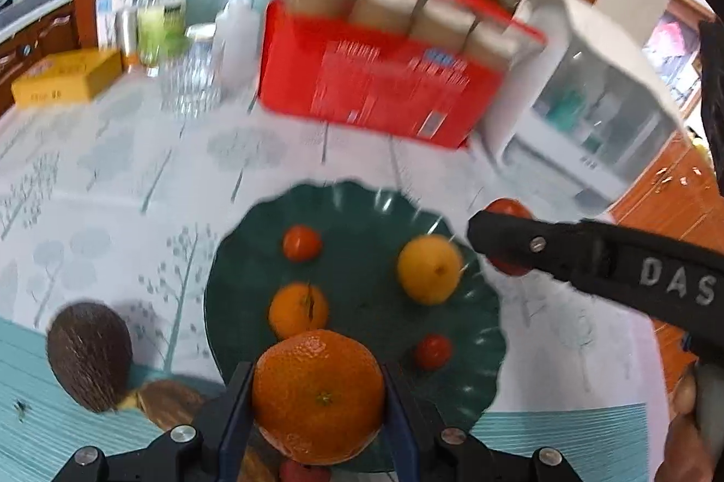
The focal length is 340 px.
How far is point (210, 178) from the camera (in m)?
0.308
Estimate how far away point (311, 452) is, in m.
0.095
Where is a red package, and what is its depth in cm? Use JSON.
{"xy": [322, 69], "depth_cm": 30.7}
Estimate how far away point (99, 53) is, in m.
0.345
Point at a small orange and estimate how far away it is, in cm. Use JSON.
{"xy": [298, 307], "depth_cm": 21.7}
